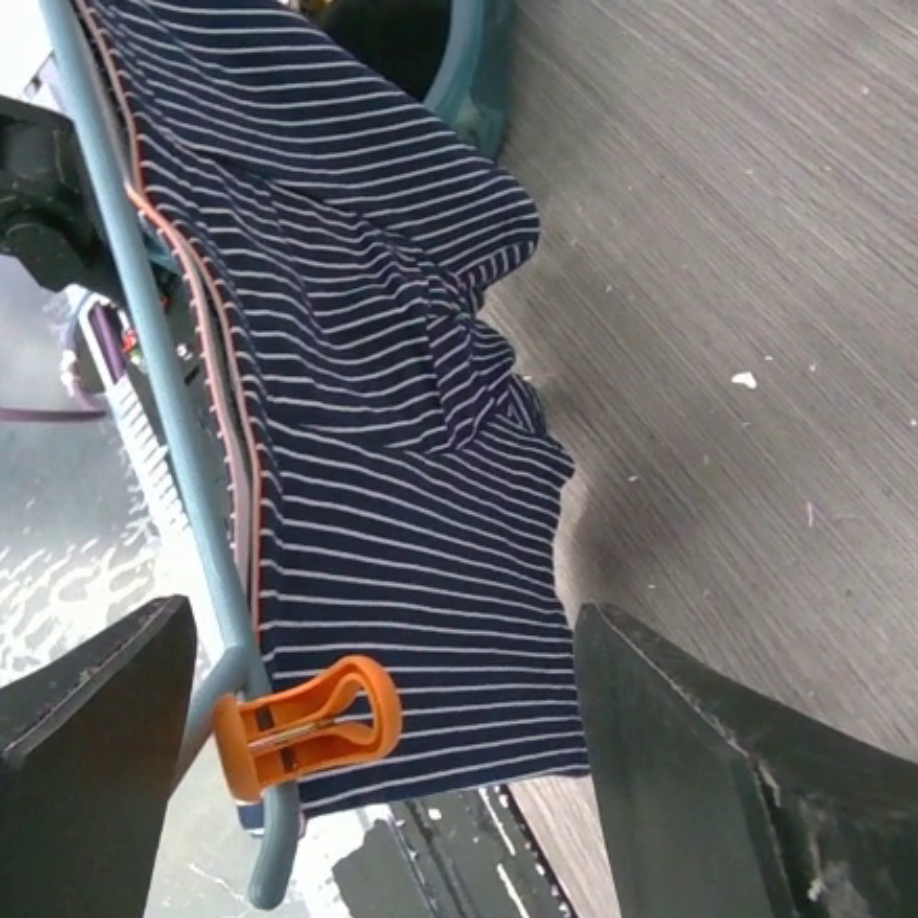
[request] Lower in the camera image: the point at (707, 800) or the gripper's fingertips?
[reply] In the camera image, the point at (707, 800) appears lower than the gripper's fingertips.
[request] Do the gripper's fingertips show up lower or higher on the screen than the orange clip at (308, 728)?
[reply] In the 2D image, the gripper's fingertips appear higher than the orange clip at (308, 728).
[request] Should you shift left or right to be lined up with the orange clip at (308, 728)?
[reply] From what I can see, left.
